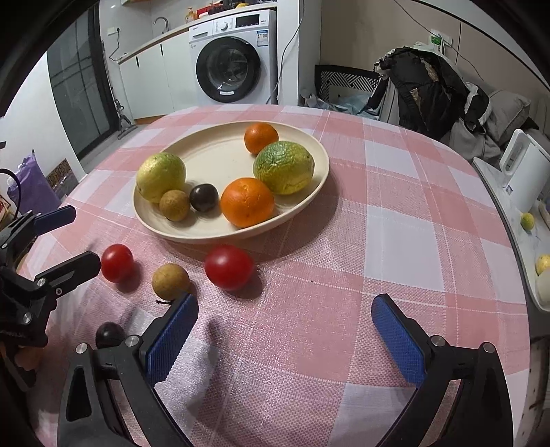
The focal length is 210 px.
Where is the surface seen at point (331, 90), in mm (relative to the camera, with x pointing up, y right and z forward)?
(1321, 424, 1536)

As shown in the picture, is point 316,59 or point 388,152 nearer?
point 388,152

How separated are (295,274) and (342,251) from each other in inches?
1.63

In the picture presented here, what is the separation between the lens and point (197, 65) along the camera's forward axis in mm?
1029

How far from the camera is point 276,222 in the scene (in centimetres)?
14.4

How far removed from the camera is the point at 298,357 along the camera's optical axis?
0.365 feet

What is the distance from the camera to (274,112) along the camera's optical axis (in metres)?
0.355

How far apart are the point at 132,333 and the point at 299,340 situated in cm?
12.2

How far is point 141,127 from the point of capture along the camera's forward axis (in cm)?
183.7

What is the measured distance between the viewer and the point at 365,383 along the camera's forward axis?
0.098 m

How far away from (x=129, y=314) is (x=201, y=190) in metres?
0.121

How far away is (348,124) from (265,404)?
39.1cm

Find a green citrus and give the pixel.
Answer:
(283,167)

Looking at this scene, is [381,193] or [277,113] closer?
[381,193]

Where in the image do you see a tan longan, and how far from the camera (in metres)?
(170,281), 0.120 metres

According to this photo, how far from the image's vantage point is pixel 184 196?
16.6cm

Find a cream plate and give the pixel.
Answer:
[318,178]

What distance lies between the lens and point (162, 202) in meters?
0.160

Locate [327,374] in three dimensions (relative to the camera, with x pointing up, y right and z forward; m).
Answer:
(-0.081, 0.025, 0.103)

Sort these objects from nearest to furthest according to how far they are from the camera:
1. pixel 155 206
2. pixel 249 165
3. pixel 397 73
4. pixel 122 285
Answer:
pixel 122 285 → pixel 155 206 → pixel 249 165 → pixel 397 73

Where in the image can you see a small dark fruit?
(109,333)
